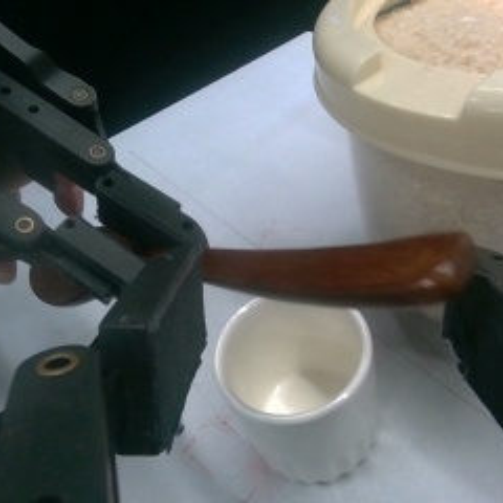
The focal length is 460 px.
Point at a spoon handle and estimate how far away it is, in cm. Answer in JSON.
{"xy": [409, 271], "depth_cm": 8.0}
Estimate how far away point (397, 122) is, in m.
0.147
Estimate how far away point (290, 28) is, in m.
0.897
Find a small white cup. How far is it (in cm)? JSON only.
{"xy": [292, 359], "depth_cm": 22.8}
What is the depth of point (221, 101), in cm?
50.7
